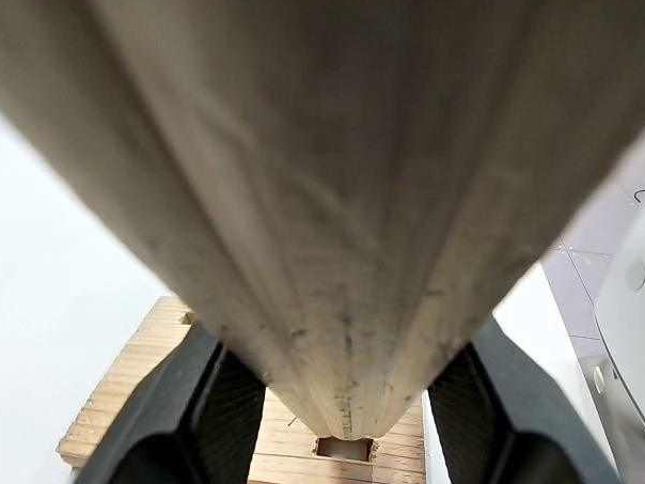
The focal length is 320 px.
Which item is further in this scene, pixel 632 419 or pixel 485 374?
pixel 632 419

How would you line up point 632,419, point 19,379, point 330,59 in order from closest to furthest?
point 330,59, point 632,419, point 19,379

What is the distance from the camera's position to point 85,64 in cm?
3.2

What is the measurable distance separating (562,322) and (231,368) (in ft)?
1.151

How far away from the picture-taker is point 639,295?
0.663ft

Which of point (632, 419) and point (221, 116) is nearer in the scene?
point (221, 116)

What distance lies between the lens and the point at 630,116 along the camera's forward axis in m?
0.032

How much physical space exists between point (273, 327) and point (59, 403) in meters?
0.306

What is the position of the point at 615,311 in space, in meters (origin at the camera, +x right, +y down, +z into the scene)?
(0.209, 0.049, 0.219)

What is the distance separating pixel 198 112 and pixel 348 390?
0.065 m

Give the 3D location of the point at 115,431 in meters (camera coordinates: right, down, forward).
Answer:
(-0.034, 0.031, 0.052)

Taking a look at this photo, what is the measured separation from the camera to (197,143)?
0.036 m

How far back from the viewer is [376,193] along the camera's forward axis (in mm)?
37

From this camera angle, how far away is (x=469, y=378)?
5.9cm

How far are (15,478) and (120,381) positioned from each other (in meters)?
0.089

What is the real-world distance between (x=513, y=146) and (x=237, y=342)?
56mm

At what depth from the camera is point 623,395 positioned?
0.718ft

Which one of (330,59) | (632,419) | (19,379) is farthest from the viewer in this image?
(19,379)

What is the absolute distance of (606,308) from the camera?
0.750ft

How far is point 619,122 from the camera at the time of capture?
33 millimetres

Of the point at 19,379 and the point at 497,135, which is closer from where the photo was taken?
the point at 497,135

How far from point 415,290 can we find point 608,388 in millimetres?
301

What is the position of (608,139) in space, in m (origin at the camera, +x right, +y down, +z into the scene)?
(0.030, -0.011, 0.034)
